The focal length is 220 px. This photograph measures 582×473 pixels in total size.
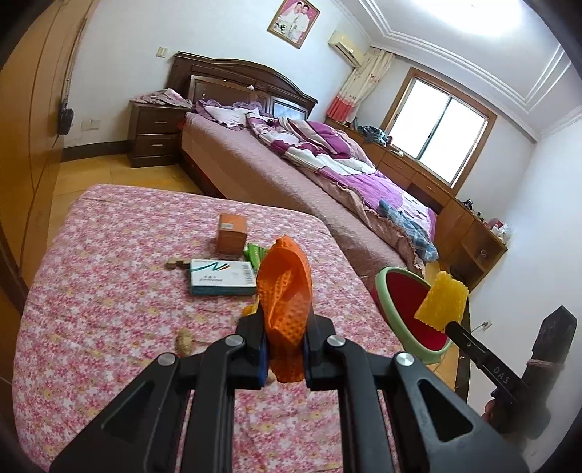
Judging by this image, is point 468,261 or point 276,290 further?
point 468,261

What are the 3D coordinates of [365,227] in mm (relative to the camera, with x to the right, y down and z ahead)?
(338, -56, 939)

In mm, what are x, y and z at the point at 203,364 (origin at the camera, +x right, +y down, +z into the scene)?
(-28, 41, 61)

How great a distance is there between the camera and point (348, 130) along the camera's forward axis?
10.296 feet

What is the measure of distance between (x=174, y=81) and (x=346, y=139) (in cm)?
163.7

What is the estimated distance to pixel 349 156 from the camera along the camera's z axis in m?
1.80

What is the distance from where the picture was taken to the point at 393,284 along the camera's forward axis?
0.52 meters

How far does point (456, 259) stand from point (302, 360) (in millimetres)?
2959

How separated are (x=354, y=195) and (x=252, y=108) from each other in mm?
1676

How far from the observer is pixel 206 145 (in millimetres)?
1337

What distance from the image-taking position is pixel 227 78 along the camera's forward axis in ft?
5.67

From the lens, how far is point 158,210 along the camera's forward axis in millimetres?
359

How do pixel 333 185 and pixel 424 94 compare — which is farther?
pixel 424 94

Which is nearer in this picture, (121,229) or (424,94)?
(121,229)

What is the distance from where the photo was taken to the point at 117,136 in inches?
53.68

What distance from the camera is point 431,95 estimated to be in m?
2.51

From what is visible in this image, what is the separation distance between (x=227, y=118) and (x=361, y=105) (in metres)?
2.67

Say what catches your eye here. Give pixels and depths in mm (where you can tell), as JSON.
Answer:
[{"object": "floral table", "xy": [108, 291], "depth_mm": 207}, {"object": "orange foam net", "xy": [287, 291]}]
